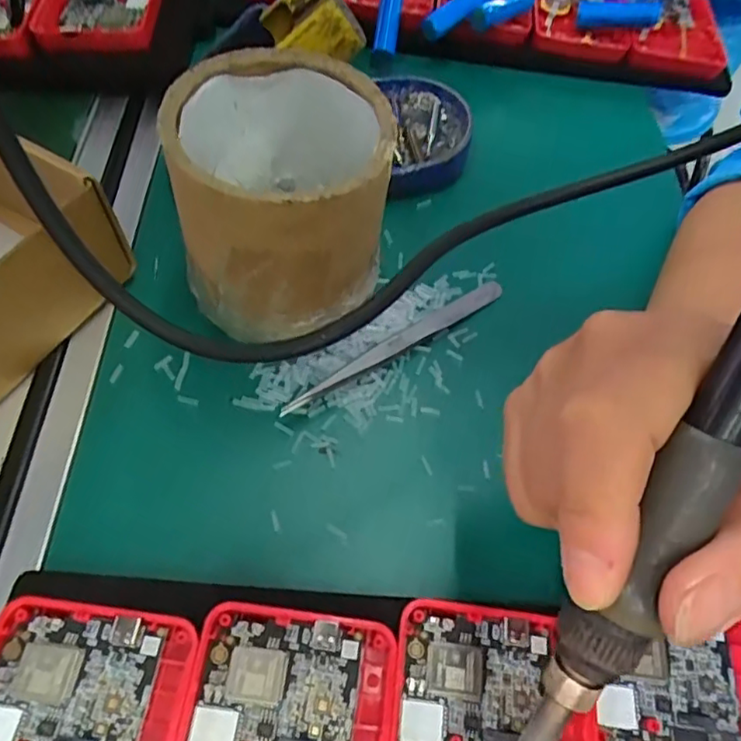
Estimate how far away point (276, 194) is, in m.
0.215
